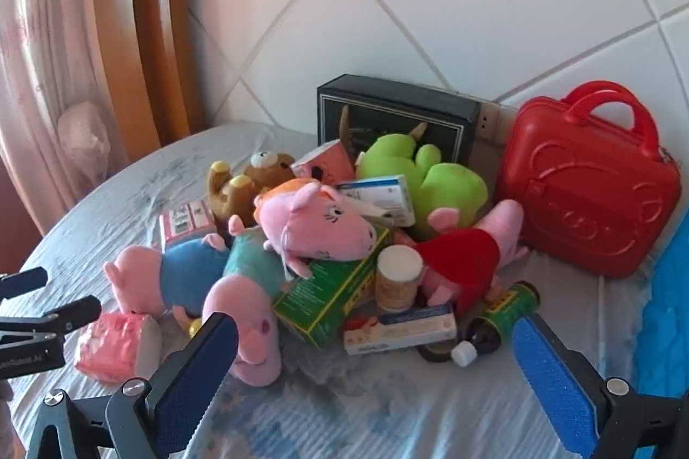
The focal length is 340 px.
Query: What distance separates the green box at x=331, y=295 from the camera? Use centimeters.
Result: 33.7 centimeters
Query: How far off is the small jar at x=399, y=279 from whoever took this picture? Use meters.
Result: 0.355 meters
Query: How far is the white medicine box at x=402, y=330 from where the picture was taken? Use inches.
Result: 14.7 inches
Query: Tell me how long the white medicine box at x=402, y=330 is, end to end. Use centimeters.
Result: 13.2 centimeters
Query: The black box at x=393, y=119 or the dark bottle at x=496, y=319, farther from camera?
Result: The black box
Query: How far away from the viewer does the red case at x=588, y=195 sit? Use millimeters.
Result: 412 millimeters
